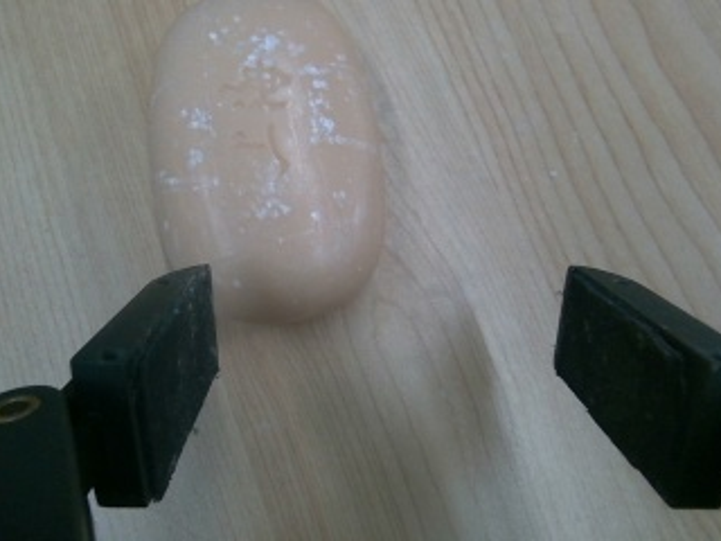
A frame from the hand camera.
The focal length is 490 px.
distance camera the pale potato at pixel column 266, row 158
111 millimeters
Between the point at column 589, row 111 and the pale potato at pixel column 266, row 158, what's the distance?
100 millimeters
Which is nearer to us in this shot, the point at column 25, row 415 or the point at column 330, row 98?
the point at column 25, row 415
